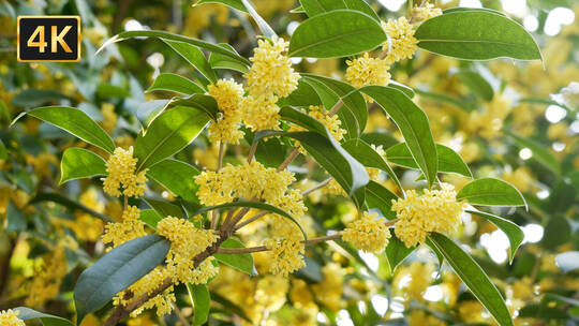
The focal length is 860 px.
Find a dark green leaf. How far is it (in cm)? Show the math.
Pixel: (476, 36)
Endpoints: (416, 30), (536, 44)
Size in pixels = sqrt((536 - 416)^2 + (44 - 30)^2) = 121 px
True size: about 8.0 cm
Distance from the camera = focal length * true size / size in pixels = 860 * 8.0 / 121 = 56.9 cm
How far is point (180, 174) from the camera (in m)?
0.64
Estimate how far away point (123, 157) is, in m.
0.58
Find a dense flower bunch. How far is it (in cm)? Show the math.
Pixel: (427, 213)
Endpoints: (395, 228), (463, 203)
Size in pixels = sqrt((463 - 395)^2 + (228 - 203)^2) = 72 px
True size: about 4.7 cm
Distance from the camera = focal length * true size / size in pixels = 860 * 4.7 / 72 = 56.1 cm
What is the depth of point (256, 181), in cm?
54.5
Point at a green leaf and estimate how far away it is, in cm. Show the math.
Pixel: (178, 39)
Endpoints: (107, 40), (250, 62)
Size in pixels = sqrt((250 - 107)^2 + (62 - 40)^2) = 145 px
True size: about 9.1 cm
Distance from the camera = focal length * true size / size in pixels = 860 * 9.1 / 145 = 54.0 cm
